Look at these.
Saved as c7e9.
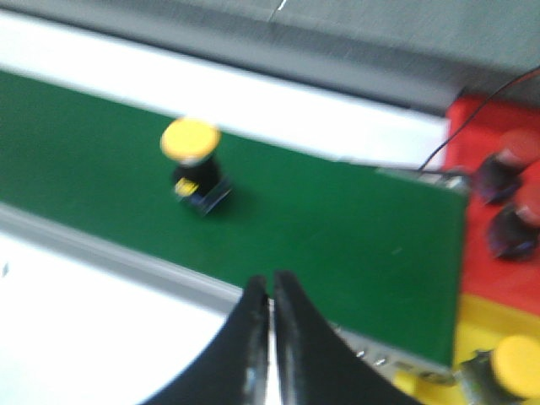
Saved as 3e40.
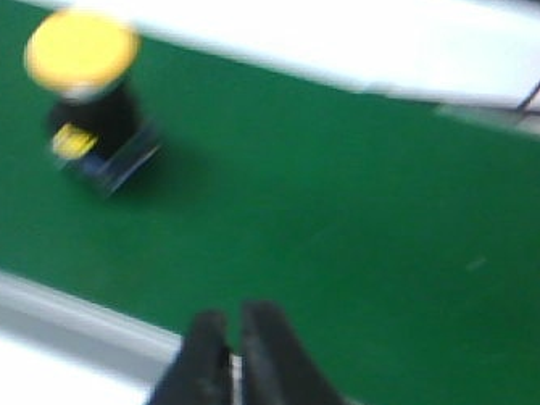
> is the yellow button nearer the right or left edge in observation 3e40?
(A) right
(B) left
B
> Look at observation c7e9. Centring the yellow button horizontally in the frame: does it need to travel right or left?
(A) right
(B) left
A
